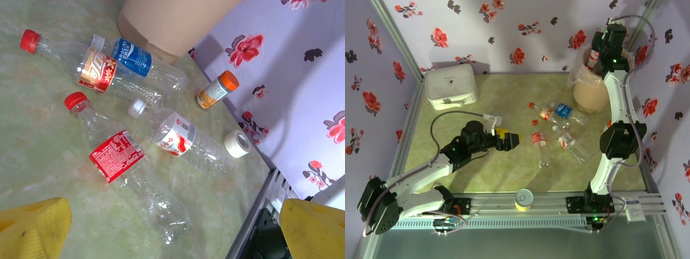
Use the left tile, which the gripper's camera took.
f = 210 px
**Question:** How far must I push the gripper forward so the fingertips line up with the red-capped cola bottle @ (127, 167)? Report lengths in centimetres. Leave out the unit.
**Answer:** 14.0

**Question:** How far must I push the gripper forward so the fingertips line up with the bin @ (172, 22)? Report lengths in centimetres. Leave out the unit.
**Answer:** 42.7

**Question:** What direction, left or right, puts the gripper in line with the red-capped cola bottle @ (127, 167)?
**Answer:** left

